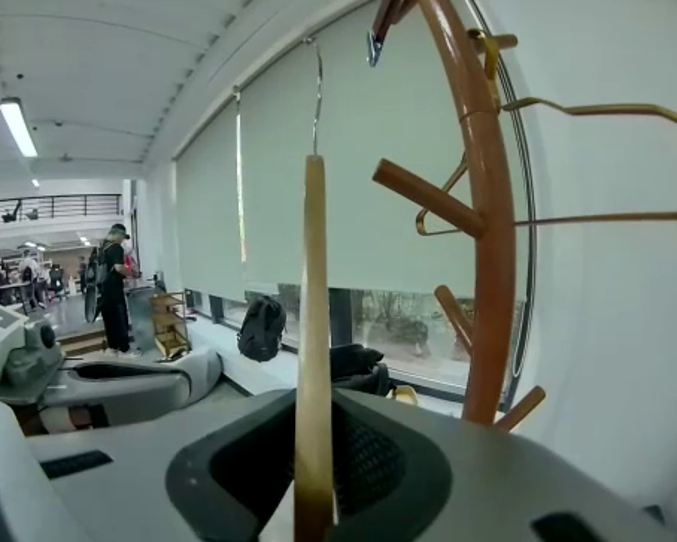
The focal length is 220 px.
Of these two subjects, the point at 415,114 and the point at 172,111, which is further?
the point at 172,111

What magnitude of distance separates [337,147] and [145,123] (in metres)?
2.83

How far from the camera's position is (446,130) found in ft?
2.60

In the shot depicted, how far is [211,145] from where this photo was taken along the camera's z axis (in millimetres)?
1834

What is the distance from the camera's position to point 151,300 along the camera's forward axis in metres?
2.24

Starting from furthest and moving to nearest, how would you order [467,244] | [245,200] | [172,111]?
[172,111]
[245,200]
[467,244]

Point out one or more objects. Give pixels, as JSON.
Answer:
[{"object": "wooden hanger", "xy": [312, 339]}]

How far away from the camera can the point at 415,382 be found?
1.11m

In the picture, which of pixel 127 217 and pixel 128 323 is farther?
pixel 127 217

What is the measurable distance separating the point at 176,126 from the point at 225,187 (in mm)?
1271

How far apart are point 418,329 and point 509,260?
3.546 ft

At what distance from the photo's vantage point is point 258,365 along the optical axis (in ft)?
4.59

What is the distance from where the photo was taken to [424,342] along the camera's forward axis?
1.13 m

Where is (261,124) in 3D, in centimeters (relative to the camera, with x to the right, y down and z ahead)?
(-51.8, -104.0, 138.2)

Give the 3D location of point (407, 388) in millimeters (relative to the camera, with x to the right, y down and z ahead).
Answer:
(348, 569, 1010)

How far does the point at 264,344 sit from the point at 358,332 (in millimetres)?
625

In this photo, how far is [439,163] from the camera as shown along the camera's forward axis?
83.2 cm

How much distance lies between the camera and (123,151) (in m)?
2.35
